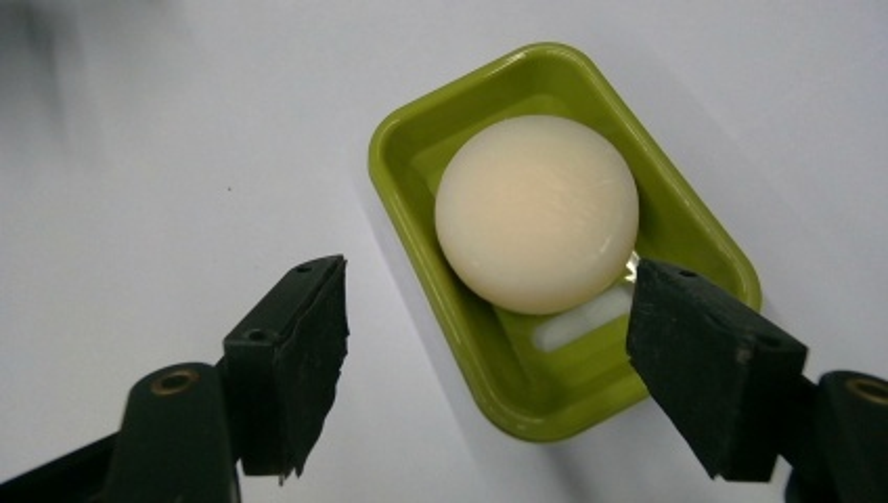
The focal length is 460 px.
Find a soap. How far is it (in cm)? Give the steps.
Location: (537, 212)
Edges: (434, 214), (637, 214)
Apparent size = 637 - 434 = 203 px
Real size ≈ 6.6 cm
Depth = focal length · real size / apparent size = 460 · 6.6 / 203 = 15.0 cm
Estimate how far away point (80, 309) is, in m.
0.21
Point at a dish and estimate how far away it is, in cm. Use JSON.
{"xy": [409, 198], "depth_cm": 17.2}
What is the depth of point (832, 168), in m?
0.18
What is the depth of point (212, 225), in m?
0.22
